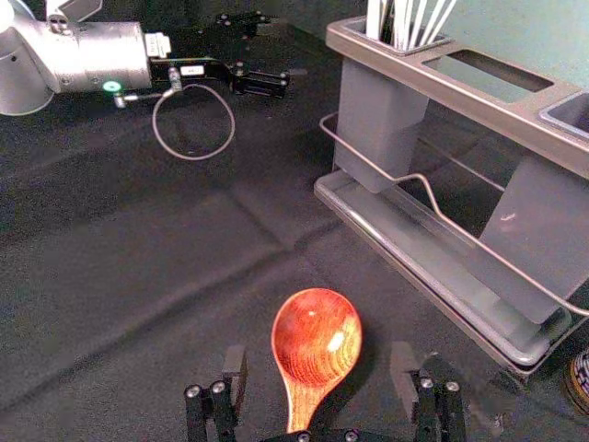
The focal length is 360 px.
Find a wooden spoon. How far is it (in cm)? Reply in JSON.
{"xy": [317, 327], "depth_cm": 26.1}
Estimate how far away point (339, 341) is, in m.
0.253
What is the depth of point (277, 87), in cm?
34.9
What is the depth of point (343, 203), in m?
0.347
